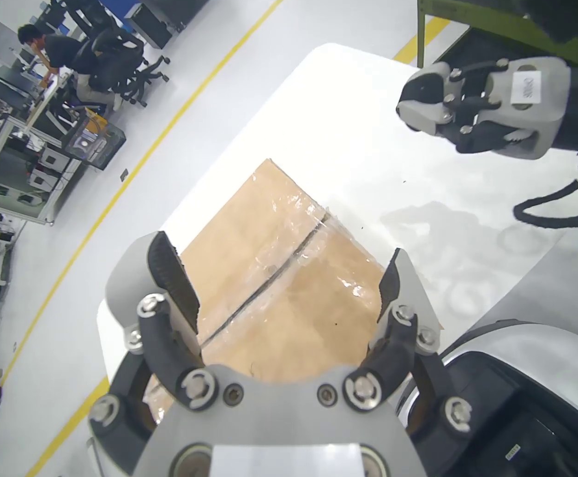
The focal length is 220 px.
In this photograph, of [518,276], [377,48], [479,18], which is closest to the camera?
[518,276]

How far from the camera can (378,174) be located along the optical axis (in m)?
0.38

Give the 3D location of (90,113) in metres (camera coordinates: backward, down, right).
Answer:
(-2.031, -1.258, -1.990)

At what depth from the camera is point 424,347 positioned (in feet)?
0.27

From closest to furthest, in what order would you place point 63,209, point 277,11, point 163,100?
point 277,11 → point 163,100 → point 63,209

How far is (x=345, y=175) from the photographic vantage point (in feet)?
1.33

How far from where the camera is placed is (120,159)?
2.20 meters

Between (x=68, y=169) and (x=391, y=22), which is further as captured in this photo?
(x=68, y=169)

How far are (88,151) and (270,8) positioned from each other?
2255mm

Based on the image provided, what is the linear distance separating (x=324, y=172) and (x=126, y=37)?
290.8 centimetres

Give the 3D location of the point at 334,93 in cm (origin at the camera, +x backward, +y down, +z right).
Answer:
(-46.1, -30.8, 9.6)

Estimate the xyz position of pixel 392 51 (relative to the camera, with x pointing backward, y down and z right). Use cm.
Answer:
(-115.7, -102.4, 56.4)

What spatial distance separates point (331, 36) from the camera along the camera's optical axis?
1.39 metres

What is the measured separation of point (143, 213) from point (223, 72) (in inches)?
53.72

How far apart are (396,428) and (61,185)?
3.71 metres

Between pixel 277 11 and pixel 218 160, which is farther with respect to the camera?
pixel 277 11

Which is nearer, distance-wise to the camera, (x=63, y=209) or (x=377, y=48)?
(x=377, y=48)

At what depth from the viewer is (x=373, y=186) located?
14.80 inches

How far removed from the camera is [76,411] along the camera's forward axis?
4.918ft

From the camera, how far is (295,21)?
1.61m

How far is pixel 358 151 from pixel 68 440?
2777mm

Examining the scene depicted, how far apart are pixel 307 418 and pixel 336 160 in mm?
420

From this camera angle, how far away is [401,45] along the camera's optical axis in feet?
3.72
